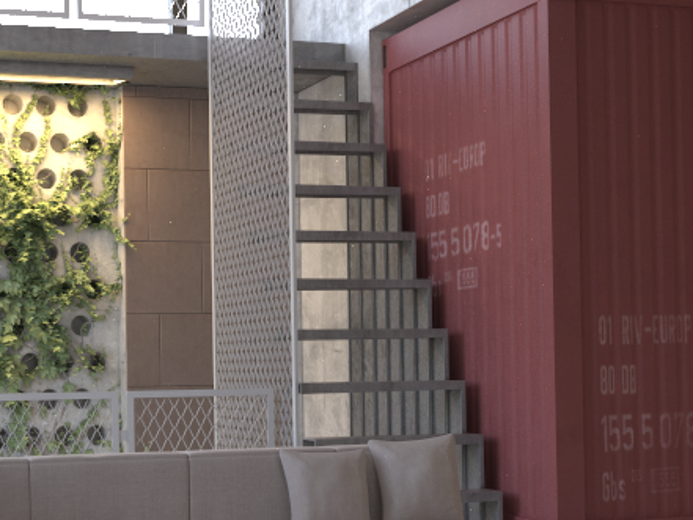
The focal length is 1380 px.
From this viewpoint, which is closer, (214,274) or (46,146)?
(214,274)

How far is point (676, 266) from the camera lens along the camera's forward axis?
24.6 feet

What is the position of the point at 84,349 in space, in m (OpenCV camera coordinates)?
(-1.80, 0.61, 9.31)

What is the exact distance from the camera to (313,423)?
9687 mm

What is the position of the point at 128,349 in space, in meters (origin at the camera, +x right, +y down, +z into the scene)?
(-1.49, 0.61, 9.34)

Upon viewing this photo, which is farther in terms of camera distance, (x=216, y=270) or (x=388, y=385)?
(x=216, y=270)

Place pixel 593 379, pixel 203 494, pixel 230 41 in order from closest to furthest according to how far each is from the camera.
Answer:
pixel 203 494
pixel 593 379
pixel 230 41

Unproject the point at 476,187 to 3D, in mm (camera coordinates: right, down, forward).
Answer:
(715, -397, 7911)

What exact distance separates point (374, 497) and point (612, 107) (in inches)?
112

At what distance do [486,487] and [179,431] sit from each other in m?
2.57

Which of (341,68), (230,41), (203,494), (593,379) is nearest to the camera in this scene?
(203,494)

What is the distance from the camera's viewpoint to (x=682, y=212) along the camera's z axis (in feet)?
24.7

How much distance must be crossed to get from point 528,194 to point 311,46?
2365mm

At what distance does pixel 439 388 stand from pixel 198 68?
282 centimetres

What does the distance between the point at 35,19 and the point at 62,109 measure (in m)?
0.64

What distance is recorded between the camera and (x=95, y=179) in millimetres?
9527

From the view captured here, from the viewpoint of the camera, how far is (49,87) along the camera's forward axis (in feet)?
30.9

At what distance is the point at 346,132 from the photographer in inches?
364

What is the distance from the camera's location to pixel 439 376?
8.03 metres

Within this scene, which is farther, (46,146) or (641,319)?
(46,146)

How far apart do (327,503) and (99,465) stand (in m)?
0.88

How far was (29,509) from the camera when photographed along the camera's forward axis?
4938mm

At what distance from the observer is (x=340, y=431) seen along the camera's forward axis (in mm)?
9273
